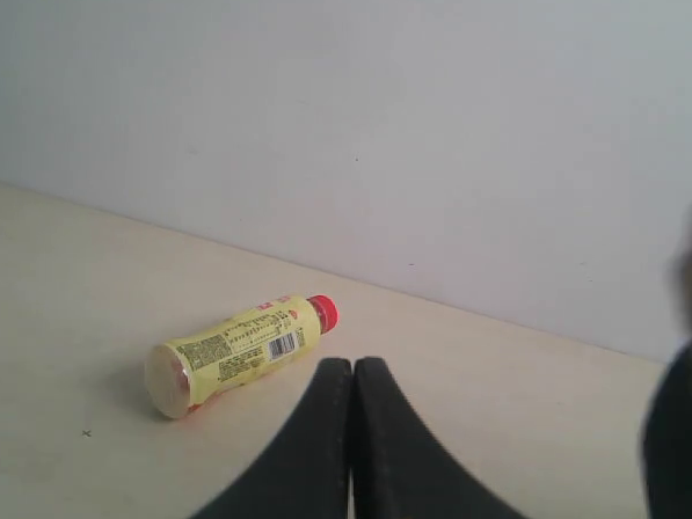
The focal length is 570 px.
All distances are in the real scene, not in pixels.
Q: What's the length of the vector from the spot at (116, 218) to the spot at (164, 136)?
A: 0.149 m.
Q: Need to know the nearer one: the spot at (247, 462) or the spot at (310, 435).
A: The spot at (310, 435).
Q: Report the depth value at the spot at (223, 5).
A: 0.670 m.
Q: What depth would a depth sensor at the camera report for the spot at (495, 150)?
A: 0.643 m.
